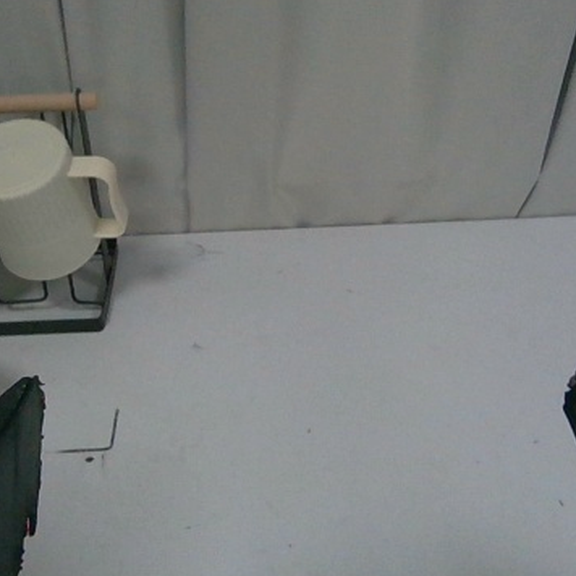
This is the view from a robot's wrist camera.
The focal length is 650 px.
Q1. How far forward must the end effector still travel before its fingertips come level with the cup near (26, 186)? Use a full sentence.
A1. Moving straight along its axis, the tool tip reaches the level of the cup near (26, 186) after 12.1 in.

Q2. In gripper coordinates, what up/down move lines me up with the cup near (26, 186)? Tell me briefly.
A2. It's 4.5 in down in the gripper's frame.

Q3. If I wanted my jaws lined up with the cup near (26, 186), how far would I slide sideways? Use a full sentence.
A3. In the left-right direction, the cup near (26, 186) is displaced from the claw by 5.6 in left.

